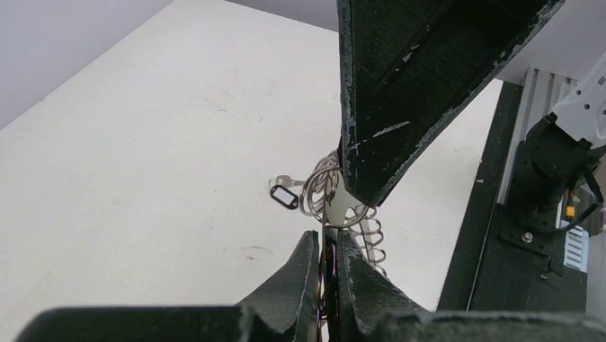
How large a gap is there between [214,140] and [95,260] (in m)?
0.234

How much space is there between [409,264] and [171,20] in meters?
0.678

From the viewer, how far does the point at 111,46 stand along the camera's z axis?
0.775 metres

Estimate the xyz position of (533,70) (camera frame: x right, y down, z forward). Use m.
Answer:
(0.439, -0.192, 0.713)

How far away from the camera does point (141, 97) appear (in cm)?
68.8

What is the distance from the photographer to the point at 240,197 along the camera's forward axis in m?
0.555

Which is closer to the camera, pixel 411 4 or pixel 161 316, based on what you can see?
pixel 161 316

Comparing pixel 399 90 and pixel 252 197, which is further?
pixel 252 197

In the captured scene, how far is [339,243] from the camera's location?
0.127m

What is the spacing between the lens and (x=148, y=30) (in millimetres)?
808

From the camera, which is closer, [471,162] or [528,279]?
[528,279]

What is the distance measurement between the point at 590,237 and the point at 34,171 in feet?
2.591

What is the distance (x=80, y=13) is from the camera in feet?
2.301

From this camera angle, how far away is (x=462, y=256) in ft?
1.603

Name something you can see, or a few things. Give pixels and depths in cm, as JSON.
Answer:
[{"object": "key", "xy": [284, 195], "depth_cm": 54.8}]

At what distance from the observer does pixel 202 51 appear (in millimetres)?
762

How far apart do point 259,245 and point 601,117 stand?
1.436 ft

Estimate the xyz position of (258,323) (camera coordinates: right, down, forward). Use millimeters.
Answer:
(-4, 15, 38)
